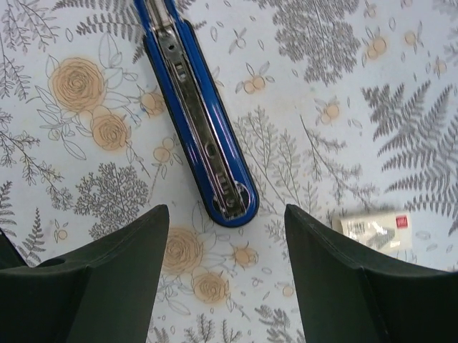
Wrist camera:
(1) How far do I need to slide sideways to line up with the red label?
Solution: 130 mm to the right to line up with the red label.
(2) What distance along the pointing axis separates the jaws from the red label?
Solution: Around 27 mm to go.
